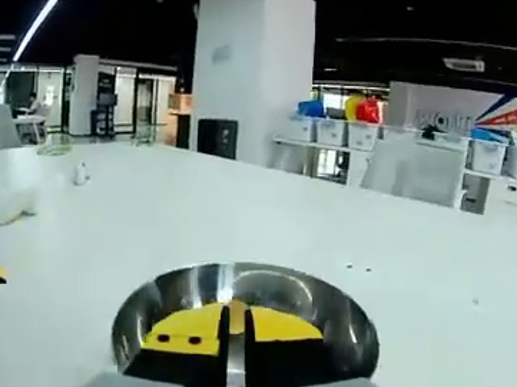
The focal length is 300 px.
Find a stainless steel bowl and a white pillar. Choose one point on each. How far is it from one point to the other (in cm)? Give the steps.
Stainless steel bowl: at (282, 288), depth ≈ 26.9 cm
White pillar: at (257, 23), depth ≈ 284.3 cm
Difference across the image ≈ 151.6 cm
Depth difference = 284.3 − 26.9 = 257.4 cm
Total distance = √(difference across the image² + depth difference²) = √(151.6² + 257.4²) = 298.7 cm
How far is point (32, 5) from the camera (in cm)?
340.6
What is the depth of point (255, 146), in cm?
290.6
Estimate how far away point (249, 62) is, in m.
2.913
